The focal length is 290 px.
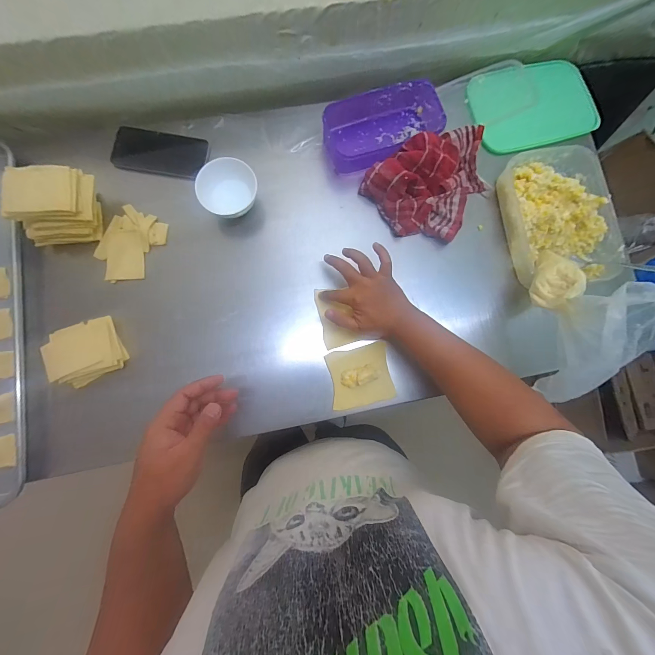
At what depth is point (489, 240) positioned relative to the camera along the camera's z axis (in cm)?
55.0

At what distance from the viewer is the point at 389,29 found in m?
0.48

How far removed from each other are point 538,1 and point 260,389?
32.08 inches

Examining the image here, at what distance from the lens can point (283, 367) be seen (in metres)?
0.50

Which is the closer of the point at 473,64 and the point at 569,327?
the point at 569,327

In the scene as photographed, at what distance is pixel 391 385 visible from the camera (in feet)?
1.65

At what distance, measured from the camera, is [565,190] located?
0.51 m

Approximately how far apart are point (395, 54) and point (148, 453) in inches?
28.73

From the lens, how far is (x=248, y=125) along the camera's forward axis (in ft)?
1.80

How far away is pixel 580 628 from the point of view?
159mm

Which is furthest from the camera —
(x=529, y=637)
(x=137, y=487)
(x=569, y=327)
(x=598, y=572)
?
(x=569, y=327)

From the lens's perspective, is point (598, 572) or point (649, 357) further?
point (649, 357)

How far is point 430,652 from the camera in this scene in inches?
6.36

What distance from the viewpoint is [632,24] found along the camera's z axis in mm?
575

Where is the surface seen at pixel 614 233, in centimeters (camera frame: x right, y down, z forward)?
(51.2, -16.8, 51.2)

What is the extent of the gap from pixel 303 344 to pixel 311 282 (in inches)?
4.69

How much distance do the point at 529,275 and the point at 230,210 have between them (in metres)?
0.53

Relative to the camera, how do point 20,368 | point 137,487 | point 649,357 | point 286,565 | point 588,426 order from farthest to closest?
point 649,357 > point 588,426 > point 20,368 > point 137,487 > point 286,565

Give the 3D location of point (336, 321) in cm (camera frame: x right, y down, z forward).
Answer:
(1.4, -1.0, 45.1)

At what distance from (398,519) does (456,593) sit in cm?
7.0

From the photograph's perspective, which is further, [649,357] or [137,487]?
[649,357]

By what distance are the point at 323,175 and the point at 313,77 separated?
0.576ft

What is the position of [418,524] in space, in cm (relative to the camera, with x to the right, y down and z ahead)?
(7.5, 16.3, 23.7)
